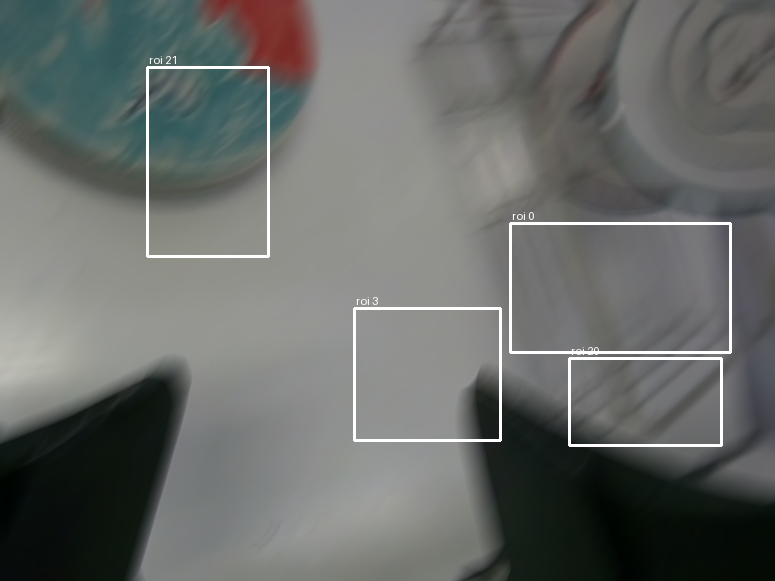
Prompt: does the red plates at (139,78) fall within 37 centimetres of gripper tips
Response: Yep

